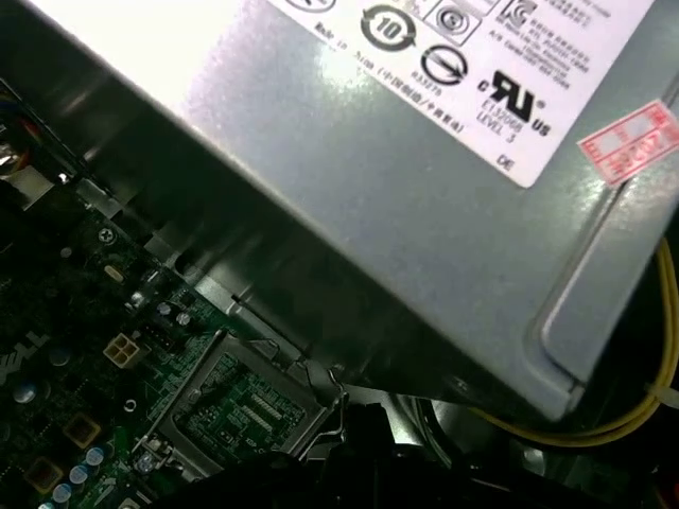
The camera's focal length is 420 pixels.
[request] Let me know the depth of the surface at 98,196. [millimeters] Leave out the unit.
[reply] 185
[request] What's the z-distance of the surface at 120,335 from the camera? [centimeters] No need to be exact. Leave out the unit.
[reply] 16
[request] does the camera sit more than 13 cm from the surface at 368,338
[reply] no
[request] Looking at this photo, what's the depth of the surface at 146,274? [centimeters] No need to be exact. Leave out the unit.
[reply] 18
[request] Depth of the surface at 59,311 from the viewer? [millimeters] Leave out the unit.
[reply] 169
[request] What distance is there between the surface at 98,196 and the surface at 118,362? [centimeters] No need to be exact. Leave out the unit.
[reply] 8
